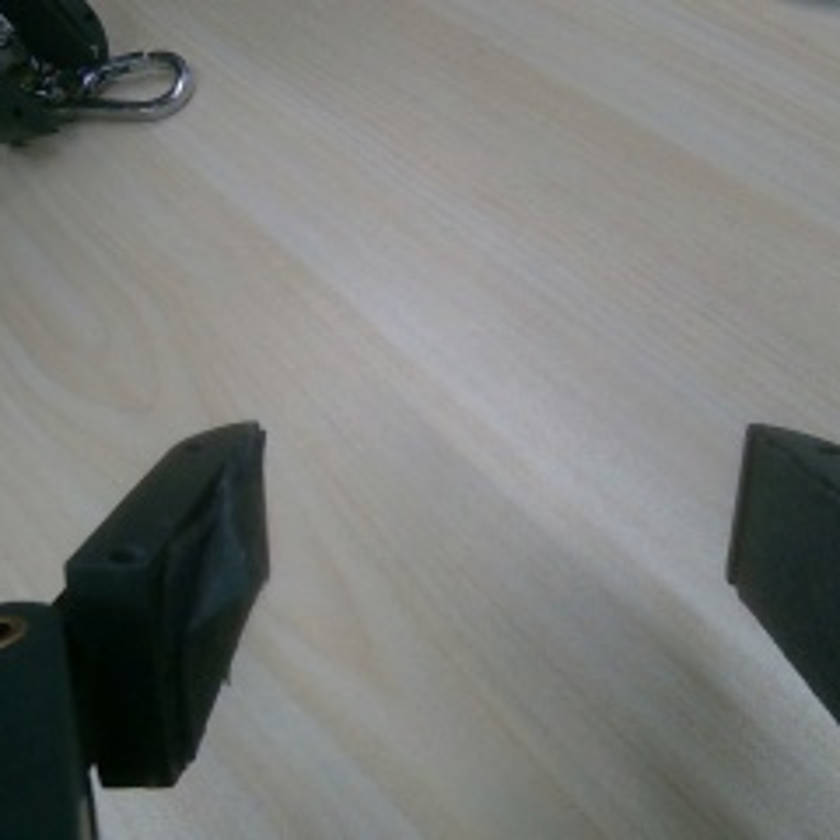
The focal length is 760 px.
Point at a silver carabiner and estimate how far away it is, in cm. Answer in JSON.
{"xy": [89, 106], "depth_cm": 21.4}
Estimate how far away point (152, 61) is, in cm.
22.1
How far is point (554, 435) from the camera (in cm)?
14.8
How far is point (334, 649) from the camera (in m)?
0.14
